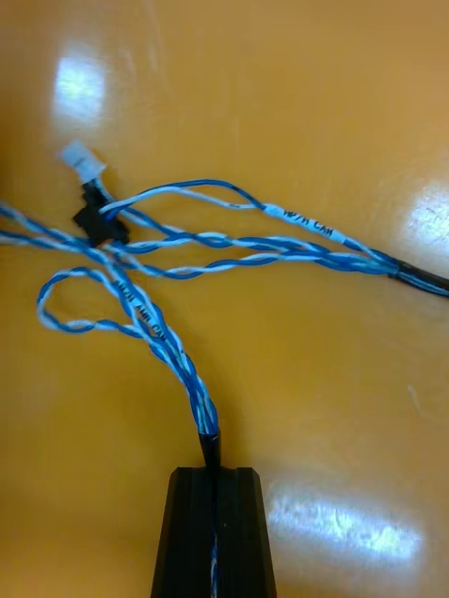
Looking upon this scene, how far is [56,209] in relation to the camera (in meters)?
0.089

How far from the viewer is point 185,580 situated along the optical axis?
71 millimetres

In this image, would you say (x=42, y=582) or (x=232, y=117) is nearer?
(x=232, y=117)

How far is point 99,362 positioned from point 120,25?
0.080 m

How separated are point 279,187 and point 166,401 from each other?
64mm

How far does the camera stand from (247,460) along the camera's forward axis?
10.7 centimetres

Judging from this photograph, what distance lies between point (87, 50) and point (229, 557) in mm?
113

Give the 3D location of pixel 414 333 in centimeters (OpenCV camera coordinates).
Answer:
(5.0, 0.9, 9.8)

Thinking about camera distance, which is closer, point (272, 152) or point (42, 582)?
point (272, 152)

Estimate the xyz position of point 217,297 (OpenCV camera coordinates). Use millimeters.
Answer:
(-2, -1, 95)

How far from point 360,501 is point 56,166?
125 millimetres

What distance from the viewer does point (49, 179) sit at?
3.43 inches

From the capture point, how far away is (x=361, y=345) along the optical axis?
3.88 inches

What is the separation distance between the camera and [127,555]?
4.60 inches

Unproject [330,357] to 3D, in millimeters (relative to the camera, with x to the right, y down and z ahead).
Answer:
(28, 15, 99)

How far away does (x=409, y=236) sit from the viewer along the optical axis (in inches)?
3.58

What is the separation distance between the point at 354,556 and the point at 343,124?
0.412ft

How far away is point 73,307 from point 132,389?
27mm

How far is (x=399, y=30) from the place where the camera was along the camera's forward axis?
8.0 cm

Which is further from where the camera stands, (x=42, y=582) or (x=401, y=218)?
(x=42, y=582)

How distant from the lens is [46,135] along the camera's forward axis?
0.278 ft
